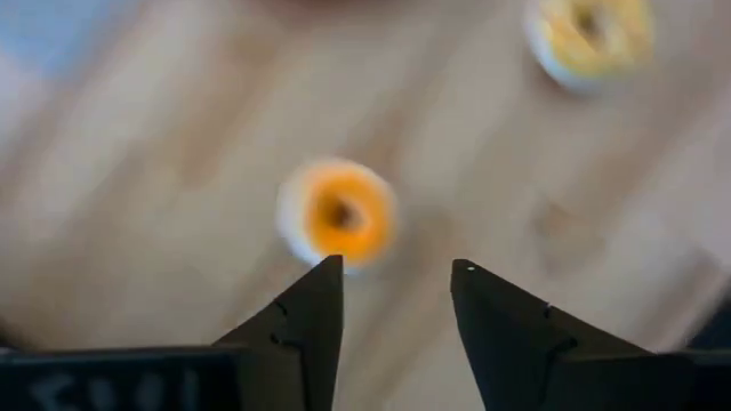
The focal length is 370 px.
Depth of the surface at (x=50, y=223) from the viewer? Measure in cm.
Approximately 19.0 centimeters
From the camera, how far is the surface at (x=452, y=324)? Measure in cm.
Approximately 20.4 centimeters
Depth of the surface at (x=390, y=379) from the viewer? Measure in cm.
Approximately 20.6 centimeters
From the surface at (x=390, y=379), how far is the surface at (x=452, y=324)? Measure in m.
Approximately 0.047 meters
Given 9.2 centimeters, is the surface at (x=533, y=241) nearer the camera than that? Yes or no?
No
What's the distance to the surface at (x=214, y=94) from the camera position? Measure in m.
Approximately 0.188 meters
